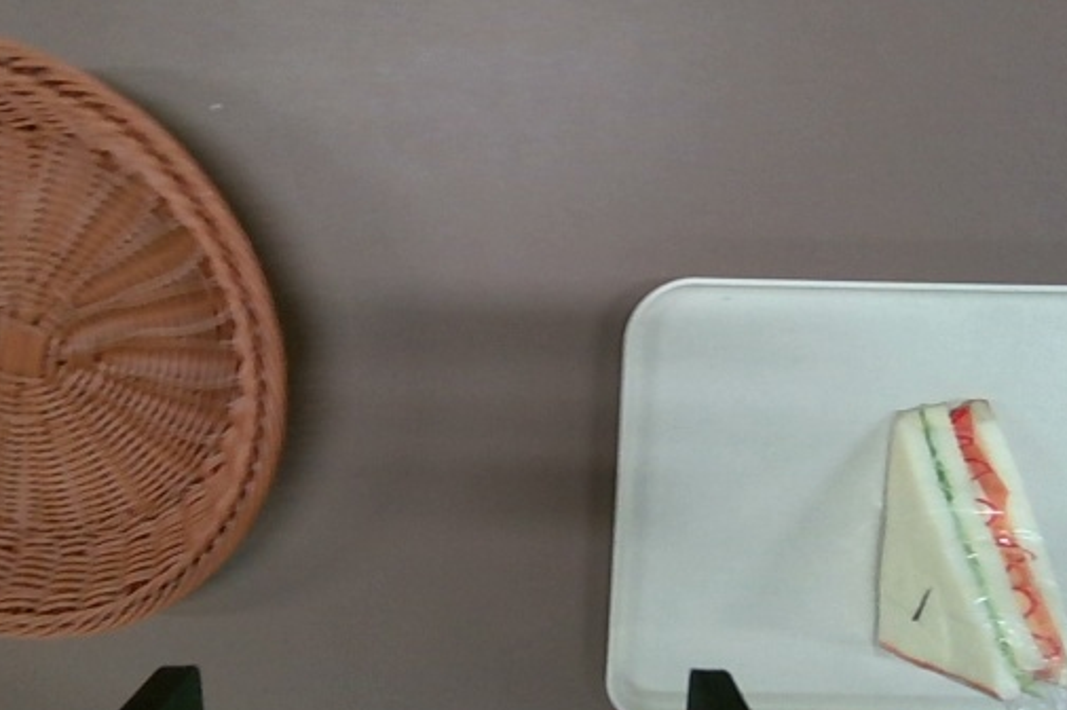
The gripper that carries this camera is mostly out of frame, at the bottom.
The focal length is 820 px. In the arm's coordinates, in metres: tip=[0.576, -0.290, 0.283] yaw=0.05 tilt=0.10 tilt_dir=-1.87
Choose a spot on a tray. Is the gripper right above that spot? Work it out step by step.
Tray: pixel (763, 391)
Spot straight below the gripper: (504, 376)
Error right in the picture ≈ 0.138 m
Error up in the picture ≈ -0.008 m
Picture right, in the arm's axes = (cos(yaw), sin(yaw)) = (cos(0.05), sin(0.05)) = (0.999, 0.050)
Picture up, in the arm's axes = (-sin(yaw), cos(yaw)) = (-0.050, 0.999)
Move = error right × picture right + error up × picture up = 0.138 × (0.999, 0.050) + (-0.008) × (-0.050, 0.999) = (0.138, -0.001) m
New position = tip + move = (0.576, -0.290) + (0.138, -0.001) = (0.714, -0.291) m
Length of the move = √(0.138² + (-0.001)²) = 0.138 m
Lined up (within 0.02 m)? 0.138 ≥ 0.02, so no
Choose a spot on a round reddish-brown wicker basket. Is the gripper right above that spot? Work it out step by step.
Round reddish-brown wicker basket: pixel (58, 370)
Spot straight below the gripper: (504, 376)
Error right in the picture ≈ -0.233 m
Error up in the picture ≈ 0.007 m
Picture right, in the arm's axes = (cos(yaw), sin(yaw)) = (cos(0.05), sin(0.05)) = (0.999, 0.050)
Picture up, in the arm's axes = (-sin(yaw), cos(yaw)) = (-0.050, 0.999)
Move = error right × picture right + error up × picture up = -0.233 × (0.999, 0.050) + 0.007 × (-0.050, 0.999) = (-0.233, -0.005) m
New position = tip + move = (0.576, -0.290) + (-0.233, -0.005) = (0.343, -0.295) m
Length of the move = √((-0.233)² + (-0.005)²) = 0.233 m
Lined up (within 0.02 m)? 0.233 ≥ 0.02, so no
